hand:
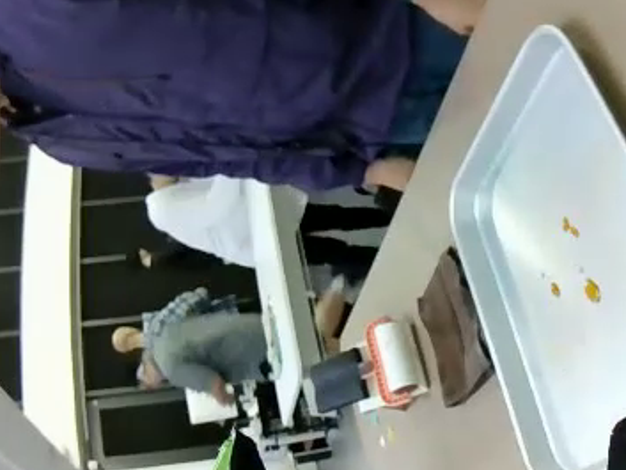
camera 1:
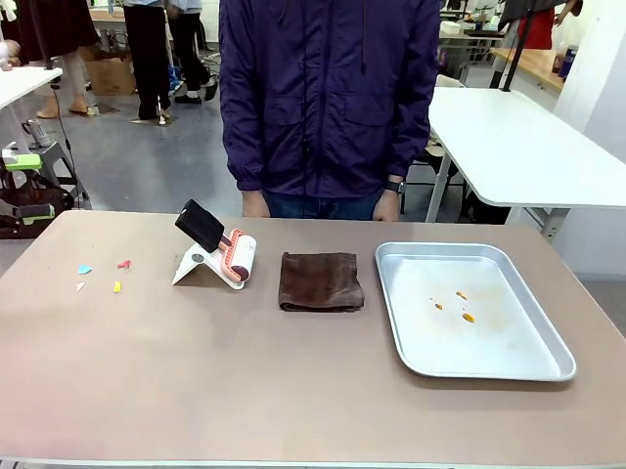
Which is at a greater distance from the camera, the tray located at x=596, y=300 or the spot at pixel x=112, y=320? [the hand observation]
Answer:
The spot at pixel x=112, y=320
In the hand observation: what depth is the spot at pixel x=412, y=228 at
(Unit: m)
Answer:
0.94 meters
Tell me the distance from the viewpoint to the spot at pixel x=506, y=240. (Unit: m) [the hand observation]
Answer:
0.65 meters
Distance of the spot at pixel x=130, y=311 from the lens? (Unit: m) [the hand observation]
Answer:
6.46 meters
